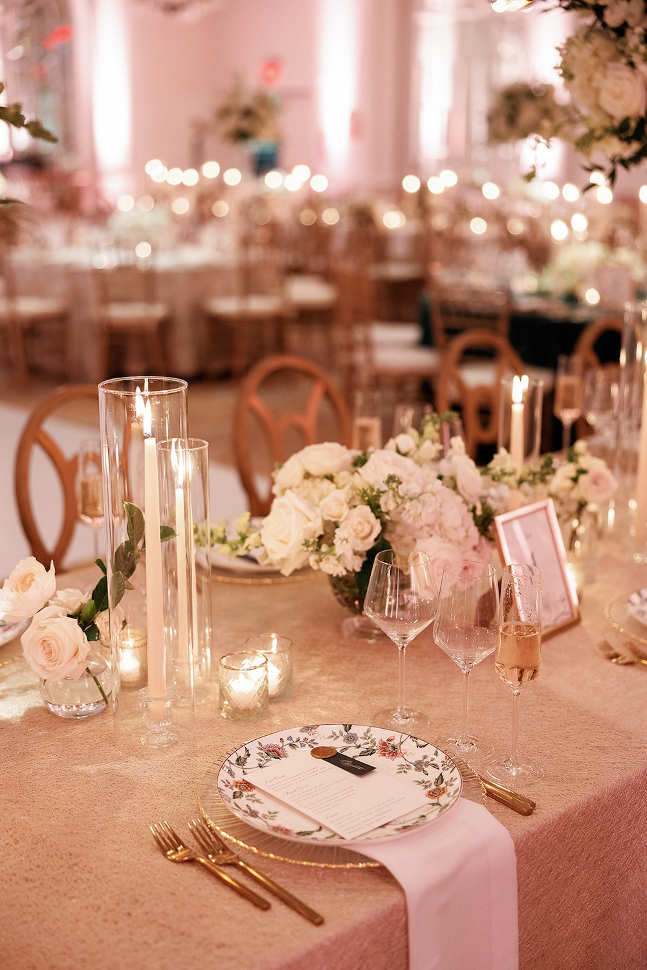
(1) Check which is bigger: the gold charger plate at <288, 846> or the tall glass hurricane vase at <140, 539>. Answer in JSON.
Solution: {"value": "tall glass hurricane vase"}
(2) how long the wine glass at <519, 659> in real life
Answer in cm. Answer in JSON.
Solution: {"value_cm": 25}
(3) How about the wine glass at <519, 659>, does it exceed 10 cm across? Answer in JSON.
Solution: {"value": false}
(4) How long is the floral patterned china plate at <347, 742> please? Answer in cm. Answer in JSON.
Solution: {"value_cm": 27}
